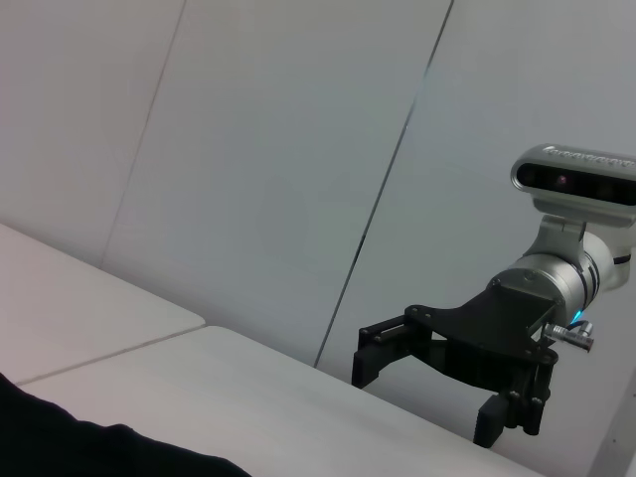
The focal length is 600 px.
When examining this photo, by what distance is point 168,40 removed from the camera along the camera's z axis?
2.987 feet

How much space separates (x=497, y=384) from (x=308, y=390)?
0.423 metres

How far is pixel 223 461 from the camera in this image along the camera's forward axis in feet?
1.635

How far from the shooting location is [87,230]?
96.2 cm

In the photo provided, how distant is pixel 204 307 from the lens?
922 millimetres

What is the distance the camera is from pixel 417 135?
0.826 metres

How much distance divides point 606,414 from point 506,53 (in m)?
0.480

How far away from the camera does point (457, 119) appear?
811 mm

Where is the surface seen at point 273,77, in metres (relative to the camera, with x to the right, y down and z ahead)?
(-0.054, -0.237, 0.874)

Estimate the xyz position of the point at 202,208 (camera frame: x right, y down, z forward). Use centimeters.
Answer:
(-16.5, -5.1, 91.4)

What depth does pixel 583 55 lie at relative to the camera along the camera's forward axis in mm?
769

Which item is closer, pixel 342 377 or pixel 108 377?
pixel 108 377

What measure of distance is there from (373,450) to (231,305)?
34.3cm

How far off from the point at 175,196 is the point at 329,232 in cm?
24.6

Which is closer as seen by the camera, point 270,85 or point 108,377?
point 108,377

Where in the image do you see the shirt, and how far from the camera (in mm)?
(70, 447), 448 mm

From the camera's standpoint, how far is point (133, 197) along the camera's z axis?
941 mm
